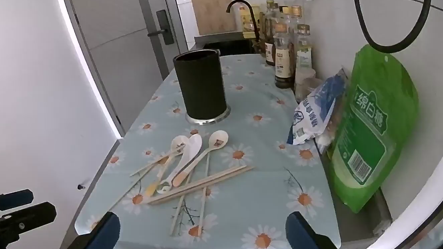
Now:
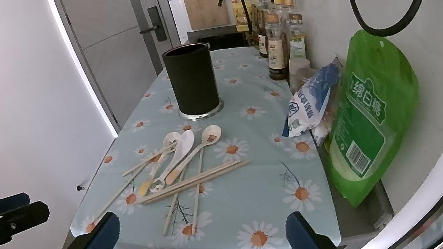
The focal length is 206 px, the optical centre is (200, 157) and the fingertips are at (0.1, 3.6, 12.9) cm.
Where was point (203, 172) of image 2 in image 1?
[209, 175]
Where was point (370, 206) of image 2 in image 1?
[370, 212]
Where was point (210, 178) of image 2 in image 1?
[216, 181]
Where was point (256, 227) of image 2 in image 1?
[260, 230]
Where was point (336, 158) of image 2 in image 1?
[338, 166]
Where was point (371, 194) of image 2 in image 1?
[371, 201]
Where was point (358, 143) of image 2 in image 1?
[360, 152]
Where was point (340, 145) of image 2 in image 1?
[342, 154]
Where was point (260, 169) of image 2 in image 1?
[265, 174]
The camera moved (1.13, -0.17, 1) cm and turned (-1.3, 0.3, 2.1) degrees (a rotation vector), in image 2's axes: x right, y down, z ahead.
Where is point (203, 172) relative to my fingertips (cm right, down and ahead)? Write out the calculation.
In image 1: (209, 175)
Lens distortion: small
With the camera's turn undone = (209, 175) rotated by (1.3, -0.3, -2.1) degrees = (208, 170)
Parallax in x = 208 − 203 = 5 px, too small to triangulate
Estimated depth ≈ 36.6 cm
Right of the camera ≈ 0.5 cm
Down from the camera ≈ 2.5 cm
Offset = (right, down, depth) − fingertips = (0.5, 2.5, 36.6) − (0.1, 3.6, 12.9) = (0.4, -1.1, 23.7) cm
Would closing now pinch that exact spot? no
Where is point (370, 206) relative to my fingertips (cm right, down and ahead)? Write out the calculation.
In image 1: (370, 212)
Lens distortion: too large to triangulate
Estimated depth ≈ 21.5 cm
Right of the camera ≈ 24.7 cm
Down from the camera ≈ 7.1 cm
Offset = (right, down, depth) − fingertips = (24.7, 7.1, 21.5) − (0.1, 3.6, 12.9) = (24.6, 3.5, 8.6) cm
Would closing now pinch that exact spot? no
